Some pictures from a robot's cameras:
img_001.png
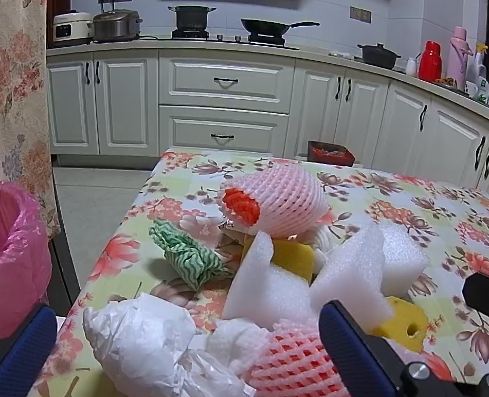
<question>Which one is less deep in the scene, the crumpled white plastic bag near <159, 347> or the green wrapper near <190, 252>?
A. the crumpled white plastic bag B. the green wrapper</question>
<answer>A.</answer>
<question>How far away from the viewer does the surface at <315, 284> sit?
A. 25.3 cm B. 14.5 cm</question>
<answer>A.</answer>
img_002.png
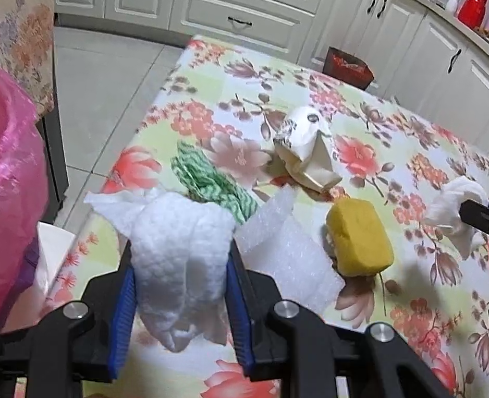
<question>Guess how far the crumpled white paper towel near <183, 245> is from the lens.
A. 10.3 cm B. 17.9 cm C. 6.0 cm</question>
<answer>A.</answer>
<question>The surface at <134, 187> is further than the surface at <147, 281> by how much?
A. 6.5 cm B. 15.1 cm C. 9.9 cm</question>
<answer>B.</answer>
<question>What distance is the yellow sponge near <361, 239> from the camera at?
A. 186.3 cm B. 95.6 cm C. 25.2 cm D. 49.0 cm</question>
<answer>C.</answer>
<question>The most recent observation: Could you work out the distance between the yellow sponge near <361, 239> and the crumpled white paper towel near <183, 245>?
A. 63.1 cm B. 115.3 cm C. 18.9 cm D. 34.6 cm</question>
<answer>C.</answer>
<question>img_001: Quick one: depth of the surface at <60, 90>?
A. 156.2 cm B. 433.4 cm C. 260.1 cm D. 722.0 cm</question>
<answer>A.</answer>
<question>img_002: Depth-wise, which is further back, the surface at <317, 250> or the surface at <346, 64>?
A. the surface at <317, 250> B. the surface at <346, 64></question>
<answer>B.</answer>
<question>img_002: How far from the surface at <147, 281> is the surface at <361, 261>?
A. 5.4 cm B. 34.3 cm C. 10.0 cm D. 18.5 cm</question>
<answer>D.</answer>
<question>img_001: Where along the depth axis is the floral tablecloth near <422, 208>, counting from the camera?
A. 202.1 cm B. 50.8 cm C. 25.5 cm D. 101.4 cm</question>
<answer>B.</answer>
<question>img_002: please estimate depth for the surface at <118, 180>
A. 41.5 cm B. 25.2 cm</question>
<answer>B.</answer>
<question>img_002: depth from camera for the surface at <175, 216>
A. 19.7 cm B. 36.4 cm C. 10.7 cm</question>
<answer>C.</answer>
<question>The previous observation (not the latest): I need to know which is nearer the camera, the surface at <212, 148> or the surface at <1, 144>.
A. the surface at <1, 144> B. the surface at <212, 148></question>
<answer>A.</answer>
